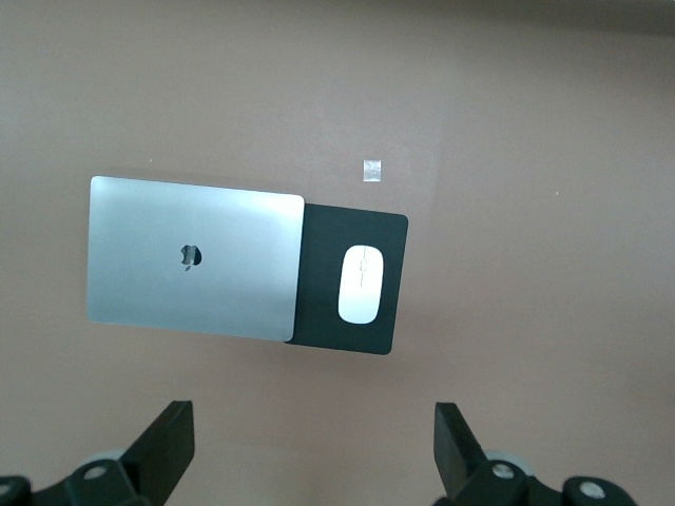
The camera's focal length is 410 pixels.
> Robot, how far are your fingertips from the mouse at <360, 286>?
43.1 centimeters
